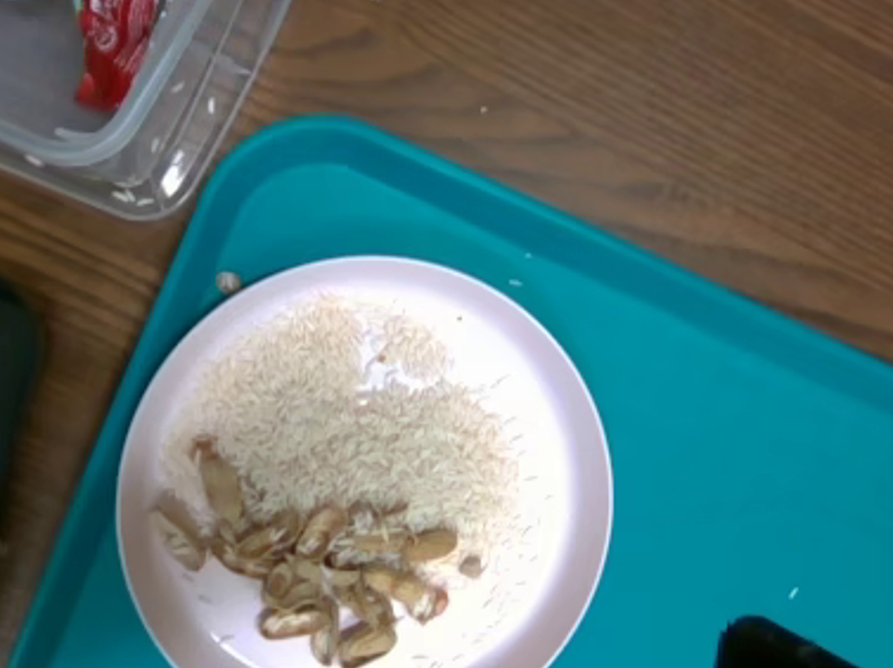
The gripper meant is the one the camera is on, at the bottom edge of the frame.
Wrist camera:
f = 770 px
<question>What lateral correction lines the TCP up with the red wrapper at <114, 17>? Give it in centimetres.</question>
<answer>For the red wrapper at <114, 17>: 7.6 centimetres left.</answer>
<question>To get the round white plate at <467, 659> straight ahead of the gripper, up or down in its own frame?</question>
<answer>Move the gripper down.</answer>
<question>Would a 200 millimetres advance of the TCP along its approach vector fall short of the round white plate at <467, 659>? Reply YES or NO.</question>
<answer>NO</answer>
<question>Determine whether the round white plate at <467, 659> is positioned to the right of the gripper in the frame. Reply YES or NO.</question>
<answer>YES</answer>
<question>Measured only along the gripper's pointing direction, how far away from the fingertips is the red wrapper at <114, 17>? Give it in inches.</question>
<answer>The red wrapper at <114, 17> is 7.9 inches ahead.</answer>
